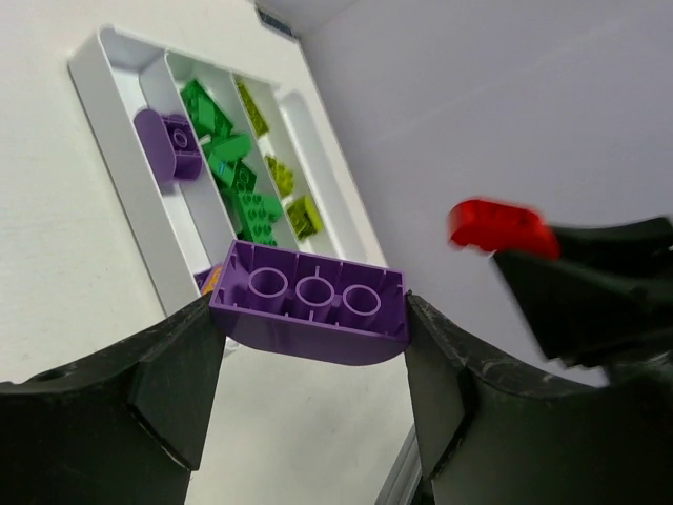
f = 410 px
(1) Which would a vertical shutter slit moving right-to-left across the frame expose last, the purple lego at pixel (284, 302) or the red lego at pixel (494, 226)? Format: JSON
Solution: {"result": "the purple lego"}
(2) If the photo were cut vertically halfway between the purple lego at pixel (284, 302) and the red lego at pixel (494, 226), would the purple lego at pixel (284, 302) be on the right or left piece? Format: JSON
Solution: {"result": "left"}
